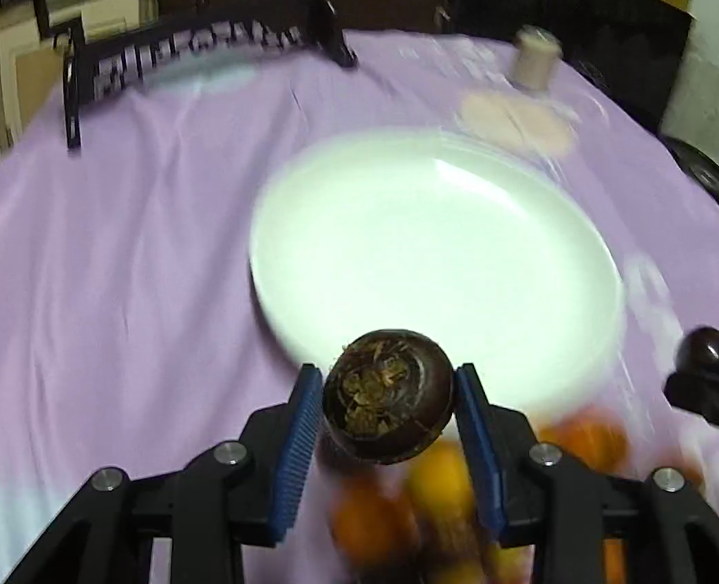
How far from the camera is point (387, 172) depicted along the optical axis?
339mm

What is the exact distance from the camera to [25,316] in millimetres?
233

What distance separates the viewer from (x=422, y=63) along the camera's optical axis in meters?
0.552

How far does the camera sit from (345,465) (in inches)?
7.65

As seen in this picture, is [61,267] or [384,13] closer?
[61,267]

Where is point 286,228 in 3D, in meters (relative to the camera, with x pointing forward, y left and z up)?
(0.282, 0.050, 0.043)

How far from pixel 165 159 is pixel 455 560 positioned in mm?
375

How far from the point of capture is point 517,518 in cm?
6.1

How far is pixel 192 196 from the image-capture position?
0.324 m

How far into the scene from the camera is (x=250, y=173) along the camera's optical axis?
1.148ft

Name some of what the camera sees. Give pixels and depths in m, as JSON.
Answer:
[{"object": "lilac cloth", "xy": [110, 277], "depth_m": 0.265}, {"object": "pinkish coaster", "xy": [514, 122], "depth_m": 0.457}, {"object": "dark brown round fruit", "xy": [389, 390], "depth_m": 0.116}, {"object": "empty white plate", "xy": [435, 242], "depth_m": 0.307}, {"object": "pale cup", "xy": [536, 60], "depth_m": 0.495}]

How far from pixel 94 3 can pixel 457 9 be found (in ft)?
3.421

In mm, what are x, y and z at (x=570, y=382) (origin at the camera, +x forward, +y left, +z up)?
(218, -120, -54)

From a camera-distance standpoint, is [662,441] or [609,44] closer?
[662,441]

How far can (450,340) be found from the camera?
255mm

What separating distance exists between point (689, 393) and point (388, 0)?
1233 millimetres

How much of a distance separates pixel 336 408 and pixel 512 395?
14.6cm

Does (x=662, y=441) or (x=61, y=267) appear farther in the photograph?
(x=61, y=267)
